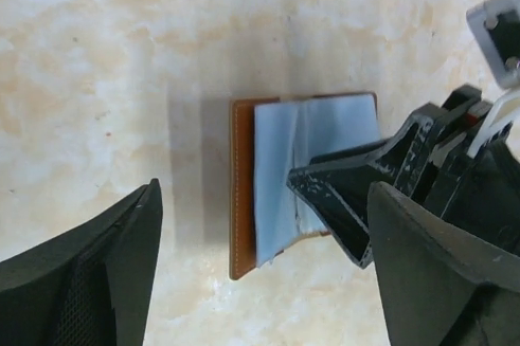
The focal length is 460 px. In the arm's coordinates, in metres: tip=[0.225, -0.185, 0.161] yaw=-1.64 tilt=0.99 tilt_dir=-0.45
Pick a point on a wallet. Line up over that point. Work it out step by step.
Wallet: pixel (286, 129)
Spot straight below the gripper: (146, 169)
Offset right in the picture ≈ 0.089 m
Offset up in the picture ≈ 0.025 m
Picture right, in the arm's axes = (cos(yaw), sin(yaw)) = (cos(-1.64), sin(-1.64)) = (-0.069, -0.998)
Picture up, in the arm's axes = (-sin(yaw), cos(yaw)) = (0.998, -0.069)
Move = offset right · picture right + offset up · picture up = 0.089 · (-0.069, -0.998) + 0.025 · (0.998, -0.069) = (0.019, -0.091) m
Goal = tip + move = (0.225, -0.185) + (0.019, -0.091) = (0.244, -0.276) m
Distance to move = √(0.019² + (-0.091)²) = 0.093 m
Lined up before the move (within 0.02 m)? 0.093 ≥ 0.02, so no
